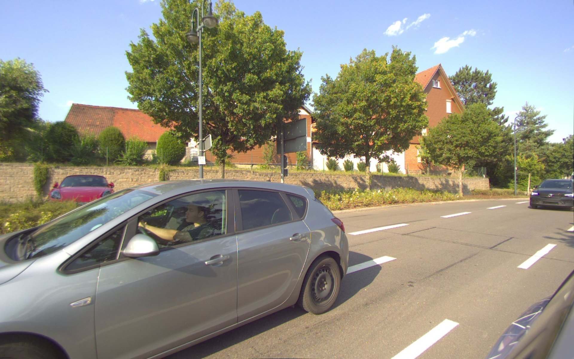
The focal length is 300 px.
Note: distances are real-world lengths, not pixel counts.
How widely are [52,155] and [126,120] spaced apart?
69.1 ft

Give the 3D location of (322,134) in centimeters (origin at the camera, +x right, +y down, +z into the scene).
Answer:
(228, -231, 1720)

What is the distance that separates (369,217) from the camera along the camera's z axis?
1141 centimetres

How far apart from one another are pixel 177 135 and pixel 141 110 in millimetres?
1647

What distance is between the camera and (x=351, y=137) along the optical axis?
1687 centimetres

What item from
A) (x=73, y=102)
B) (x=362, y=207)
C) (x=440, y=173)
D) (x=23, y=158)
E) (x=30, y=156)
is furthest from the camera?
(x=73, y=102)

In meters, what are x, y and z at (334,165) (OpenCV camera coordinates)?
(5.08, -1.02, 29.05)

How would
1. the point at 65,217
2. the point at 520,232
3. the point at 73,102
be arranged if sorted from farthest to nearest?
the point at 73,102
the point at 520,232
the point at 65,217

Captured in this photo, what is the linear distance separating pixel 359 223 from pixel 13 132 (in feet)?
72.3

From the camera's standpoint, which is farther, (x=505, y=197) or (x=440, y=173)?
(x=440, y=173)

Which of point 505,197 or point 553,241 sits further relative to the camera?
point 505,197

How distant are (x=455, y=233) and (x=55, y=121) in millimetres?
22926

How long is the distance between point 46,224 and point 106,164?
19747 millimetres

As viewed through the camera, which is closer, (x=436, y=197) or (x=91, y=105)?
(x=436, y=197)

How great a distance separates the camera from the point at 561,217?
11732 mm

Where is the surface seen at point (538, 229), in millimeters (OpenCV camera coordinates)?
(7723, 1547, 8980)

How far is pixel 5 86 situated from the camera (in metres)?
17.4

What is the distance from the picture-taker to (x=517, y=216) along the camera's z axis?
12.2 m

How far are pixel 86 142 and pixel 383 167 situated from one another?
27.3 metres

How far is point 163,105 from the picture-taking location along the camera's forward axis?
11191 mm

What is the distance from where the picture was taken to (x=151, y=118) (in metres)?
12.6

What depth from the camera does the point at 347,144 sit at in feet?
55.7

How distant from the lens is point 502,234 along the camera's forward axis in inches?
314
